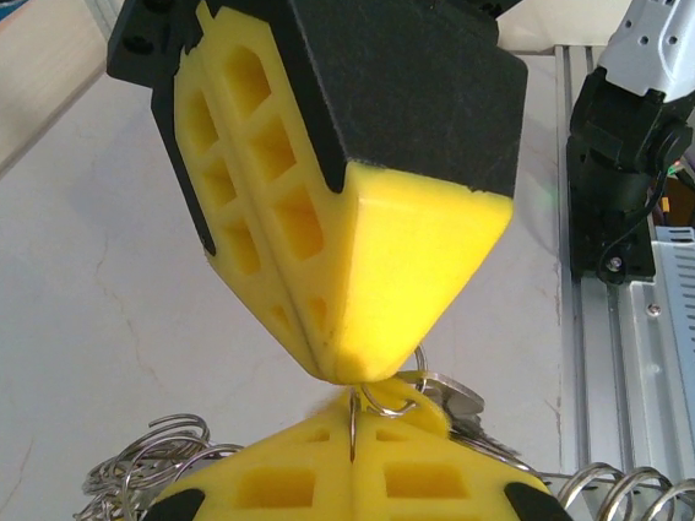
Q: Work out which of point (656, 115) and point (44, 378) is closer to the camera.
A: That's point (656, 115).
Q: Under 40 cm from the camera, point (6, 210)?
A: No.
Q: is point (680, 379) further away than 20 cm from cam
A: Yes.
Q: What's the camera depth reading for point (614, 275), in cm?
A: That's 42.7 cm.
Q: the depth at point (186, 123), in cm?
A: About 9.5 cm.
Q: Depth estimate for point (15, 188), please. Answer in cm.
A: 62.9 cm, roughly.
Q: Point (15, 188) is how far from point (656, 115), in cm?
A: Roughly 72.3 cm.
